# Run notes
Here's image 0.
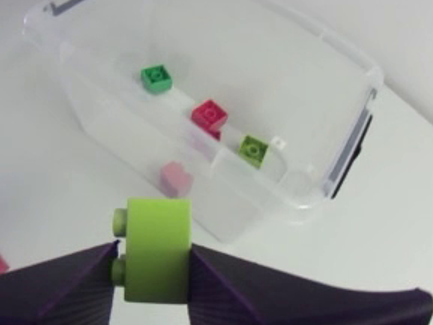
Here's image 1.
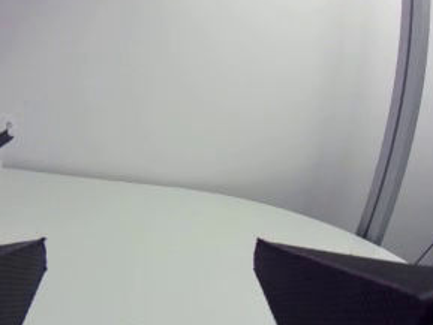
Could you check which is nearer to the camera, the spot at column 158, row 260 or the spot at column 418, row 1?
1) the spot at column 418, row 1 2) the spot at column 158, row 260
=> 2
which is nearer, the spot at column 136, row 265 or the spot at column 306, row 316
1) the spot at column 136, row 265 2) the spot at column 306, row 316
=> 2
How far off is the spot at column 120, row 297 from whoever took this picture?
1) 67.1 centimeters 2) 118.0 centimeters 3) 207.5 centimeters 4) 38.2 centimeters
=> 4
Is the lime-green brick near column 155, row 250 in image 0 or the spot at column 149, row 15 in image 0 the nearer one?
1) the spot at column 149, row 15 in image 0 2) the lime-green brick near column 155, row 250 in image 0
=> 2
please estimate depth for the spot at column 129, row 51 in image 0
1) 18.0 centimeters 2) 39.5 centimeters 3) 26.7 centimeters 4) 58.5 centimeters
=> 2
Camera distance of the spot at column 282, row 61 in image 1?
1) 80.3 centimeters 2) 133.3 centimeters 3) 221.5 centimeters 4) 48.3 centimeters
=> 1
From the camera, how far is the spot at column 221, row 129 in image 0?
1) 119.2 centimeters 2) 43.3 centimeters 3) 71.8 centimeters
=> 2
